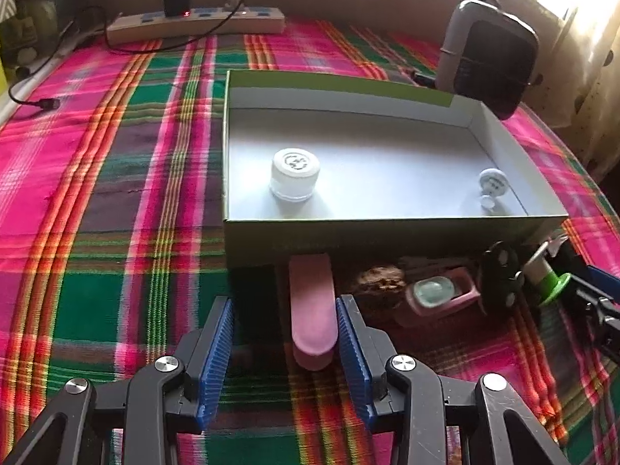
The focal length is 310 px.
Pretend the robot grabs the white jar at (295, 174) and brings it to the power strip at (195, 22). Does the gripper carry it left or right in the frame? left
Seen from the wrist camera, is moving the white jar at (295, 174) toward the pink lidded case at (438, 293) a move to the right or to the left? right
Keeping the pink oblong case at (312, 316) where it is, which way must the power strip at (195, 22) be moved to reach it, right or left? right
What horizontal direction, left or right, takes the green-sided open box at (385, 230) to the power strip at (195, 22) in this picture? left
To get the walnut at (377, 283) to the power strip at (195, 22), which way does it have to go in the frame: down or up? up
